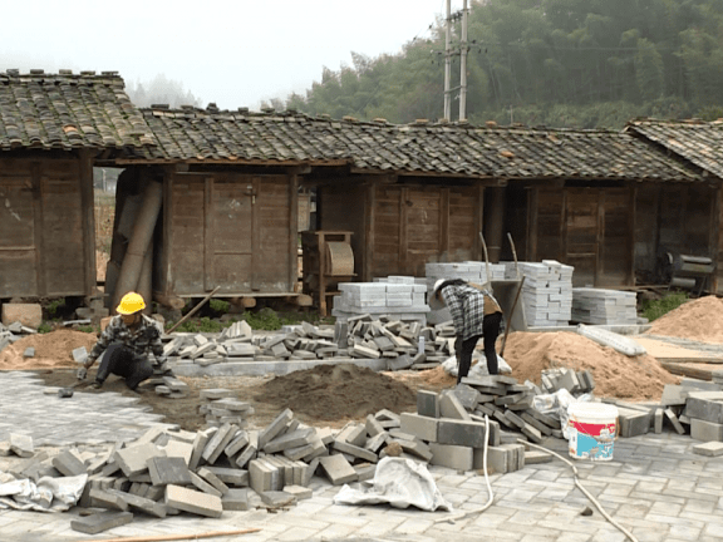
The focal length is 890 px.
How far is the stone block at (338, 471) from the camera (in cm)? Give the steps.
Edge pixels: (333, 454), (343, 484)
Actual size: about 23.8 cm
Size in pixels = sqrt((343 - 333)^2 + (484 - 454)^2) = 32 px
Depth = focal length * actual size / size in pixels = 890 * 23.8 / 32 = 661.9 cm
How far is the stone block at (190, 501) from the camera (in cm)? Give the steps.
Edge pixels: (164, 495), (223, 509)
Actual size: about 39.5 cm
Size in pixels = sqrt((223 - 164)^2 + (509 - 495)^2) = 61 px
Depth = focal length * actual size / size in pixels = 890 * 39.5 / 61 = 576.3 cm
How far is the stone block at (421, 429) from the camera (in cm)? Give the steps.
Edge pixels: (400, 423), (437, 431)
Actual size: about 31.0 cm
Size in pixels = sqrt((437 - 400)^2 + (431 - 423)^2) = 38 px
Depth = focal length * actual size / size in pixels = 890 * 31.0 / 38 = 726.1 cm
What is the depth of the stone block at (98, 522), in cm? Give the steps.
Edge pixels: (71, 529), (132, 513)
Actual size: about 39.2 cm
Size in pixels = sqrt((132 - 71)^2 + (529 - 513)^2) = 63 px
Depth = focal length * actual size / size in pixels = 890 * 39.2 / 63 = 553.8 cm
